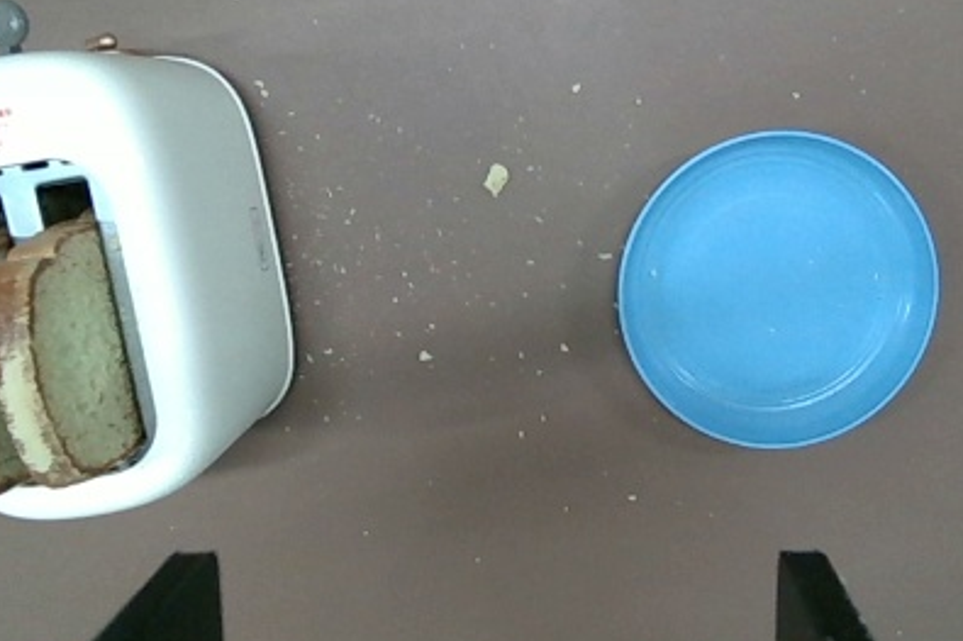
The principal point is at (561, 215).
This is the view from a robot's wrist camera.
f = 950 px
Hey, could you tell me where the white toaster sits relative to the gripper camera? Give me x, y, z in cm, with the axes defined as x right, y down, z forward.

(-18.1, 0.7, 46.0)

